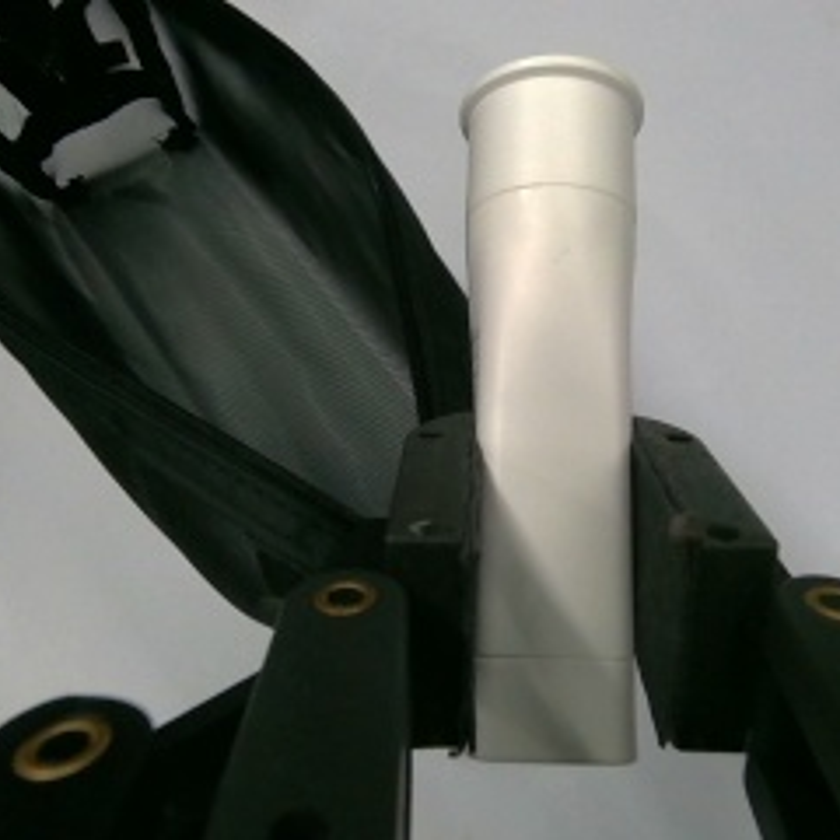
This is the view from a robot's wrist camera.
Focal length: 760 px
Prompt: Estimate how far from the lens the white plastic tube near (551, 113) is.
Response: 11.4 cm

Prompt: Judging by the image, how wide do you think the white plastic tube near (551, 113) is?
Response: 2.0 cm

